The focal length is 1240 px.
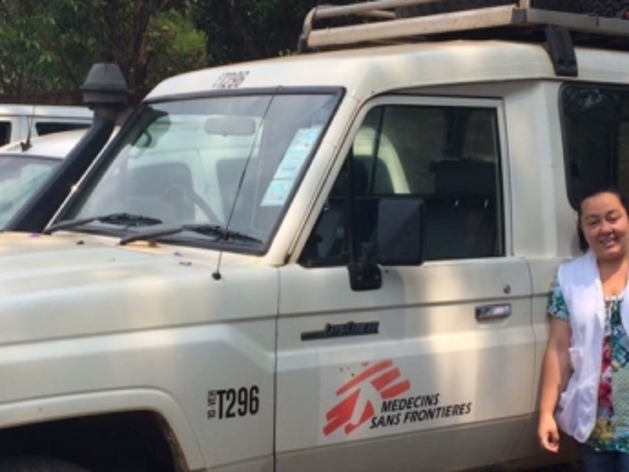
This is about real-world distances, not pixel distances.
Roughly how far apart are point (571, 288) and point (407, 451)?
80 centimetres

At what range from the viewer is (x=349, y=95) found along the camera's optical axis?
164 inches

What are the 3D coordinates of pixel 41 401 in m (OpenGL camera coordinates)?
(-0.75, -0.46, -3.38)

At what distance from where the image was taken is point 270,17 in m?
13.8

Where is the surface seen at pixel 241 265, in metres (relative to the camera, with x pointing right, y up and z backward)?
(-0.23, -0.09, -3.87)

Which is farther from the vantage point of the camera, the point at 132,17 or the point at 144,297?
the point at 132,17

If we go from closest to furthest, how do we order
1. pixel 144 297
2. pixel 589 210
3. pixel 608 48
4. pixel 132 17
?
pixel 144 297 → pixel 589 210 → pixel 608 48 → pixel 132 17

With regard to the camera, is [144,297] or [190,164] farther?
[190,164]

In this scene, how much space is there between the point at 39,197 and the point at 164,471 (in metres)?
1.50

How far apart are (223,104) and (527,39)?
127 centimetres

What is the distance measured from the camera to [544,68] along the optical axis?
15.2 ft

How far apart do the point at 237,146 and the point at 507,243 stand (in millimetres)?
1048

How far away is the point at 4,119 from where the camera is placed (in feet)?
31.9

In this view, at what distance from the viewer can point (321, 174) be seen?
4.03 metres

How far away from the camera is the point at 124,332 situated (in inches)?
140

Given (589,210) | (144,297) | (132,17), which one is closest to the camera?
(144,297)

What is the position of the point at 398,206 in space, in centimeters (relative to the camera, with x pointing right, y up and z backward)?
(26, 9, -384)

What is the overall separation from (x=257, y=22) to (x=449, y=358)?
10189mm

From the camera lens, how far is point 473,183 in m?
4.52

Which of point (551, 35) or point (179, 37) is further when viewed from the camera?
point (179, 37)

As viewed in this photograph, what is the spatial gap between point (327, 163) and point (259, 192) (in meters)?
0.25

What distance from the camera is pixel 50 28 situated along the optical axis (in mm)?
13007

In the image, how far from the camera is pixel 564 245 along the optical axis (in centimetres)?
462
